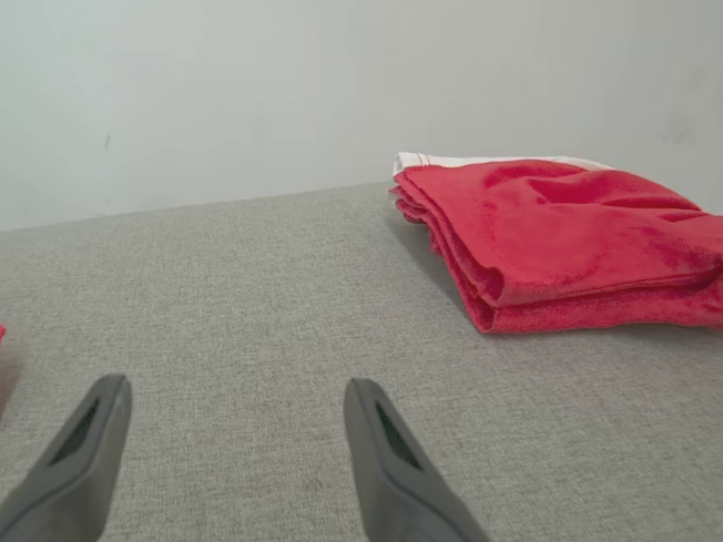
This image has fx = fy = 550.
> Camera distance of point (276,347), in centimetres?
24.3 centimetres.
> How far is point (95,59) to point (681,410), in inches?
23.8 inches.
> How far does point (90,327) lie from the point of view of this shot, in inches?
9.7 inches.
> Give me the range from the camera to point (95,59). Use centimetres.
57.1 centimetres.
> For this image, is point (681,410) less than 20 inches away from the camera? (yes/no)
Yes.
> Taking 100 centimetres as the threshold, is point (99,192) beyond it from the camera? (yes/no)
No.
